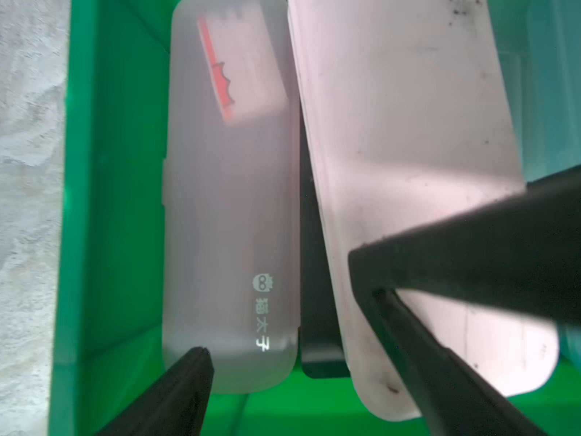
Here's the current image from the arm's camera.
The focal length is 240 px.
Operator: Gripper needs to go left or right to reach the green storage box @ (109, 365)?
Robot: Left
Operator: How far should the fingers shift up or down, in the wrist frame, to be in line with the green storage box?
Robot: Down 1.1cm
